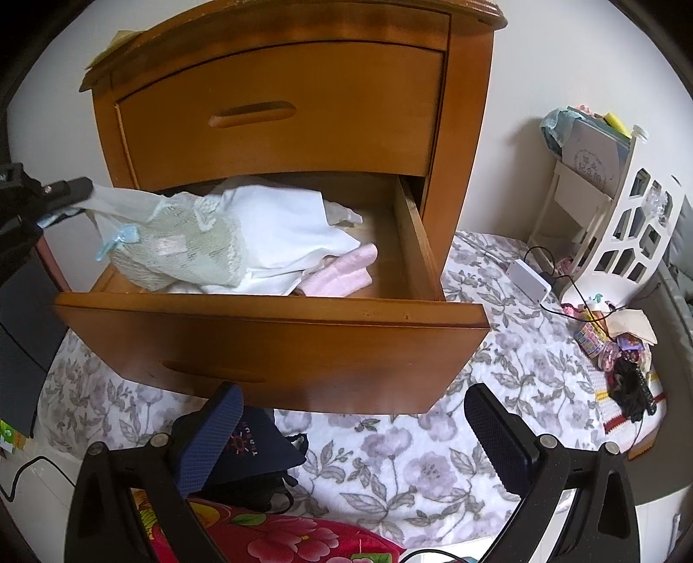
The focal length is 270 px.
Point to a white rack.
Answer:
[615, 225]

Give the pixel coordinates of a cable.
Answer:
(556, 312)

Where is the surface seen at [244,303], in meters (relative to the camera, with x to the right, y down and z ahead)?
(-0.059, -0.001, 0.139)

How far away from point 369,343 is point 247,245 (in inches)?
7.38

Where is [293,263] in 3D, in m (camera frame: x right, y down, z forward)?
(-0.061, -0.043, 0.272)

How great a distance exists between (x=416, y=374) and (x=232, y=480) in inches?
9.10

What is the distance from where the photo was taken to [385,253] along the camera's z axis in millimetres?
327

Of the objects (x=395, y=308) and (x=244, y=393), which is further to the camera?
(x=244, y=393)

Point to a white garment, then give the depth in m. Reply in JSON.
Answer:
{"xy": [282, 234], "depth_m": 0.275}

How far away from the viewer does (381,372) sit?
17.2cm

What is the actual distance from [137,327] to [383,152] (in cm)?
27.6

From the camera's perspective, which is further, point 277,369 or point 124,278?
point 124,278

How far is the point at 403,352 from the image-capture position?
0.153 meters

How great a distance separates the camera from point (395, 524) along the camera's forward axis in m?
0.240

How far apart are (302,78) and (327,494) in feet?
1.545

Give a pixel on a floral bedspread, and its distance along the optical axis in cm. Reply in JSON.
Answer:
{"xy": [433, 455], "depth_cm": 31.4}

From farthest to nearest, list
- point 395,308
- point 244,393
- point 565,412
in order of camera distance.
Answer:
point 565,412 > point 244,393 > point 395,308

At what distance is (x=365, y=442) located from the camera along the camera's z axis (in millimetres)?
330

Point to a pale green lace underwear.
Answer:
[186, 247]

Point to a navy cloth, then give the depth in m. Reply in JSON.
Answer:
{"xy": [256, 446], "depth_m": 0.260}

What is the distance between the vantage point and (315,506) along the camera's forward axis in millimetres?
267

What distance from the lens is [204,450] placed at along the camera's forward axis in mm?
72

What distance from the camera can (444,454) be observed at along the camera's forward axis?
0.314 m
